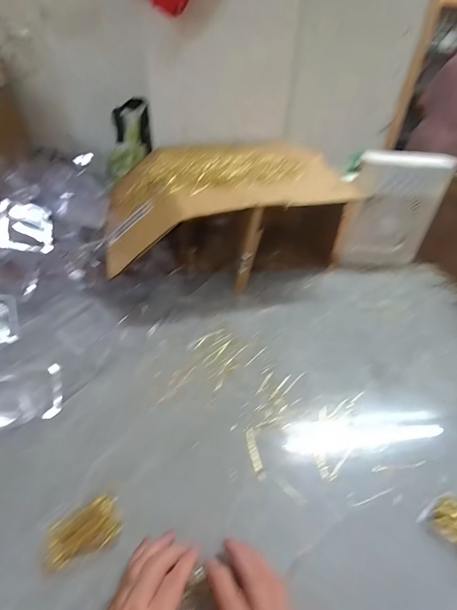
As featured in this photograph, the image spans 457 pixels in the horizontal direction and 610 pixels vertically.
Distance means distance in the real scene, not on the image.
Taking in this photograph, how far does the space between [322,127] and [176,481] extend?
92.5cm

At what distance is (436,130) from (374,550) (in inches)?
98.57

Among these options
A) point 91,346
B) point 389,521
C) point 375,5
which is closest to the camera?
point 389,521

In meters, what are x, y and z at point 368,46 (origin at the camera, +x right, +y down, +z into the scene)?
(0.344, -0.635, 0.770)

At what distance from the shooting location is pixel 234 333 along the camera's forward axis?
1.923 ft

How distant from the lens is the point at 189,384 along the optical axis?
0.494m

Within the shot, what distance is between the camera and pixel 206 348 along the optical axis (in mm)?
552

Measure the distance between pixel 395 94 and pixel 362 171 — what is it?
405 millimetres

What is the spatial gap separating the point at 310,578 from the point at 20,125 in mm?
1096

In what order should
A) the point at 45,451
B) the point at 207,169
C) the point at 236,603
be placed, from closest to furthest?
the point at 236,603, the point at 45,451, the point at 207,169

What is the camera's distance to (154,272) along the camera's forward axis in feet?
2.304

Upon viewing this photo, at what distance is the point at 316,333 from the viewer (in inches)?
22.87

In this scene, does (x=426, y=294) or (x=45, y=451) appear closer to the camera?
(x=45, y=451)

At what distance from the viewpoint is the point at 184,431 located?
430 mm

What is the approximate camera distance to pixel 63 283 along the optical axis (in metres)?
0.635

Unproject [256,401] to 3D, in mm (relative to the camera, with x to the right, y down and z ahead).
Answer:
(42, 146, 475)

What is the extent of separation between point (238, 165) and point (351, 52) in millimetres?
437

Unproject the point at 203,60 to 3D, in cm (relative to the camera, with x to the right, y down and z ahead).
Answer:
(-5.8, -56.6, 72.7)

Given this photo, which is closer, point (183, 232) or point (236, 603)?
point (236, 603)

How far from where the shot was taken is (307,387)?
0.497 metres

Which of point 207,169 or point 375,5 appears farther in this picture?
point 375,5

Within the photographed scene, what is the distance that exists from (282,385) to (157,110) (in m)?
0.712

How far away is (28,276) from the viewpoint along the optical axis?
60.4cm
